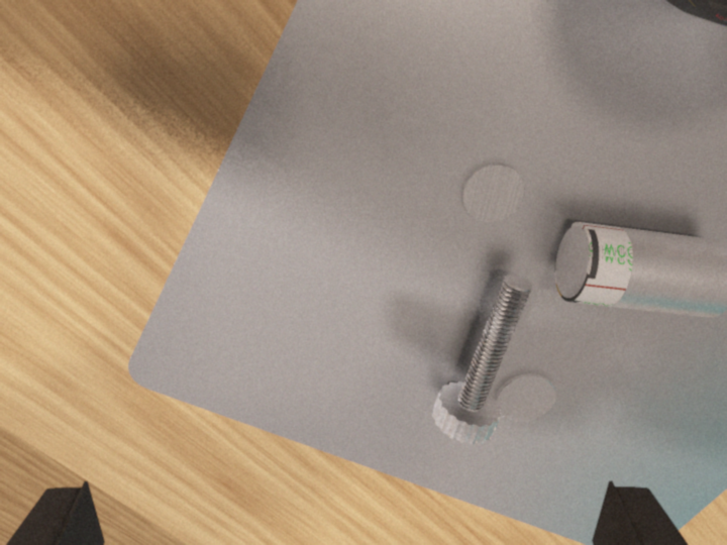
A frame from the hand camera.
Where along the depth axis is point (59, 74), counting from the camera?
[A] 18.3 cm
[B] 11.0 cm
[A]

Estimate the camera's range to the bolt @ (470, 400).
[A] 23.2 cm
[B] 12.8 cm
[A]

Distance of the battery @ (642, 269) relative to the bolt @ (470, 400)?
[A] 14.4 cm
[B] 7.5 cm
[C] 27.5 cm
[B]

